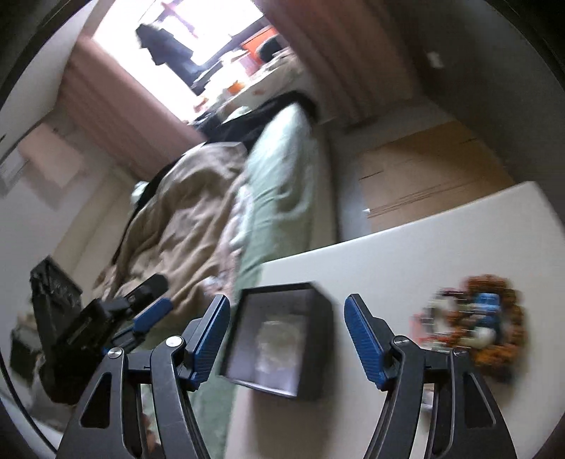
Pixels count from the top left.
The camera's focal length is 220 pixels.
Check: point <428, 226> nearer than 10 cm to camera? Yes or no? No
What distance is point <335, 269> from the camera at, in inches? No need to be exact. 11 in from the camera.
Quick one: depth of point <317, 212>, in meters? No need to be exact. It's 0.68 m away.
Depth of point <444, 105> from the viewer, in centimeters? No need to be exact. The depth is 80 cm.
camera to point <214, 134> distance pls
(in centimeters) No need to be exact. I'd estimate 103 cm.
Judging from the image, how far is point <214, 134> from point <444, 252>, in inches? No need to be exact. They're about 46 in apart.
